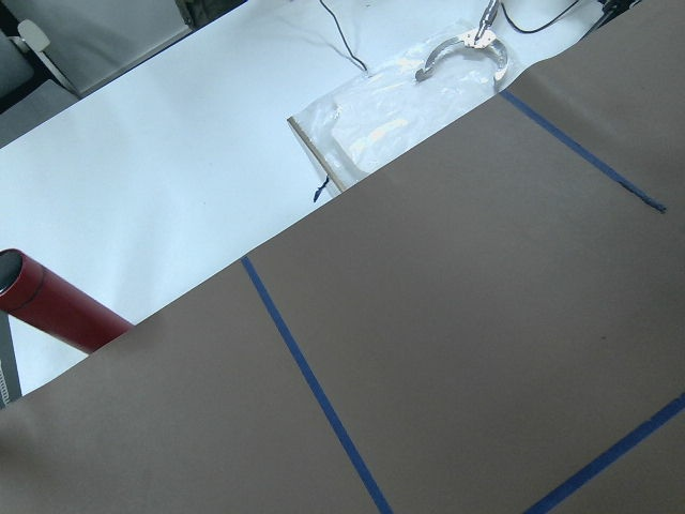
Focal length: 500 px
Quick one: depth of the spot at pixel (x=165, y=190) in cm?
=> 87.0
Of the spot at pixel (x=309, y=444) and the spot at pixel (x=347, y=110), which is a longer way from the camera?
=> spot at pixel (x=347, y=110)
What margin of depth does the spot at pixel (x=338, y=28) have over the spot at pixel (x=470, y=324) in cm?
=> 46.3
From the spot at pixel (x=338, y=28), how far is the spot at pixel (x=49, y=327) in cm?
=> 74.4
Please give distance of the spot at pixel (x=470, y=324) from the spot at pixel (x=456, y=139). [cm]
=> 25.4
i need the depth for the spot at pixel (x=456, y=139)
[cm]
=> 63.8
What is the distance between the camera and the spot at pixel (x=49, y=327) in cm?
=> 58.8
So how far is the spot at pixel (x=347, y=110) from the spot at pixel (x=309, y=444) in cm?
=> 56.8
